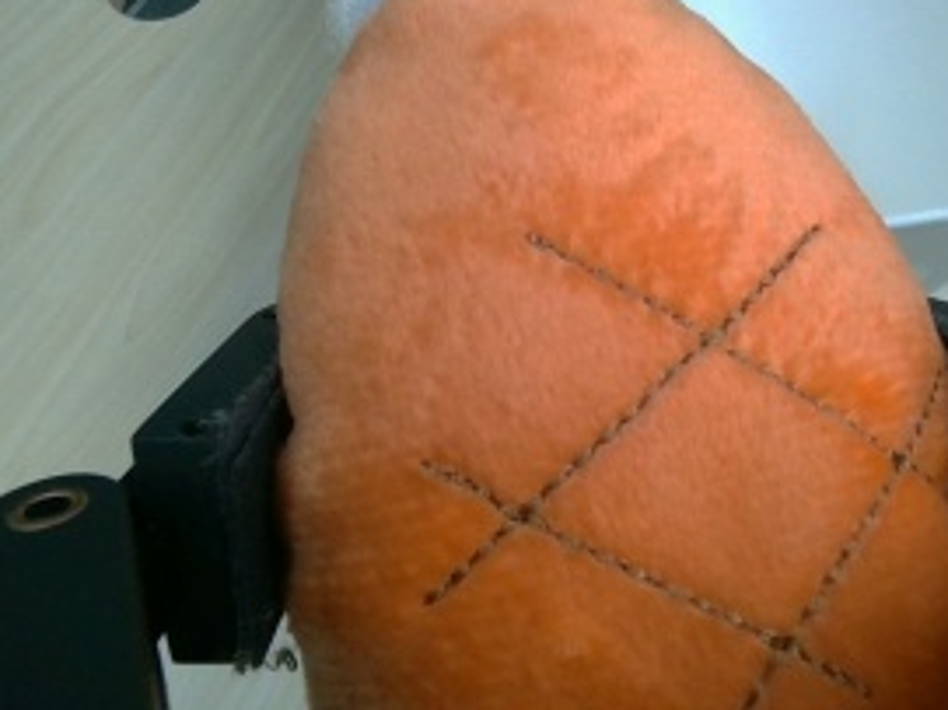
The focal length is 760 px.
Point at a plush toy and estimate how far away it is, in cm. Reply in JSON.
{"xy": [631, 480], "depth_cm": 6.4}
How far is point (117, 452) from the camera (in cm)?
27.8
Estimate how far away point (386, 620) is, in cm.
6.4
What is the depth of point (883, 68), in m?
0.284
